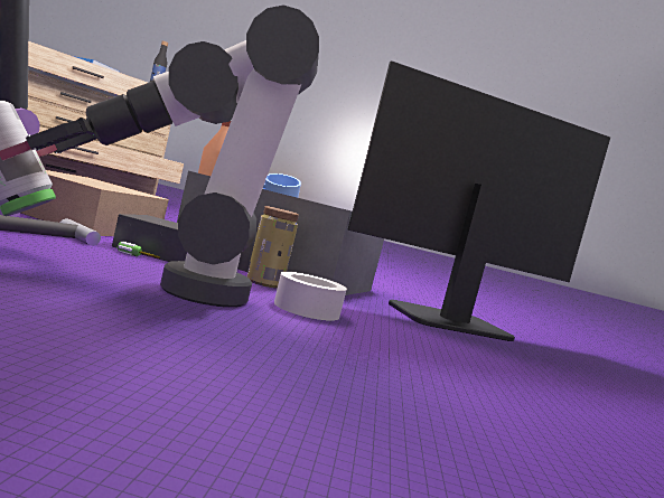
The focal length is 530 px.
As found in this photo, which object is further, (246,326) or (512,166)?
(512,166)

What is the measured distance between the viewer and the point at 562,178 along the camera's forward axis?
1.088 metres

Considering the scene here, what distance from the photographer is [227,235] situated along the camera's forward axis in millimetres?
709

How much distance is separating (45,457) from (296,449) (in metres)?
0.154

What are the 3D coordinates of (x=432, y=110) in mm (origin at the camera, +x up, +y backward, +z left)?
(261, -989, -189)

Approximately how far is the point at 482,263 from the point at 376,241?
24.6 cm

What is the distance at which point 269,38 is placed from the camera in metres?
0.689

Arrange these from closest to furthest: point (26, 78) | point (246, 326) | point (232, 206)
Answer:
1. point (246, 326)
2. point (232, 206)
3. point (26, 78)

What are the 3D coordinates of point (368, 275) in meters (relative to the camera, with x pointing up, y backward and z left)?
(-0.061, -1.191, -0.084)

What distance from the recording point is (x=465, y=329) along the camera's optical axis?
0.982m

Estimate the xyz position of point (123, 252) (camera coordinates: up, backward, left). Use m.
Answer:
(-0.006, -0.928, 0.366)

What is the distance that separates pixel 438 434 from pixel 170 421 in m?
0.227

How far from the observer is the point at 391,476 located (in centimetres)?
36.0

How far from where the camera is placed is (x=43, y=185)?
0.732 metres

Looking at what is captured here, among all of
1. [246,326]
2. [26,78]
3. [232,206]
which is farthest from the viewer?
[26,78]

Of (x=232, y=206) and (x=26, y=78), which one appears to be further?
(x=26, y=78)

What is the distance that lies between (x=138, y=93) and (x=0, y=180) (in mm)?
215

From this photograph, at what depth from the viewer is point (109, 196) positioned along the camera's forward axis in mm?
1052

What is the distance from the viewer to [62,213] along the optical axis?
1.062 meters

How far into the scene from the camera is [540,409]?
60.9 cm

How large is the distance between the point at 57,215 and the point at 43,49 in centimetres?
126.6

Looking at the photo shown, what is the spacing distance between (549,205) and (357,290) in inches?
17.14
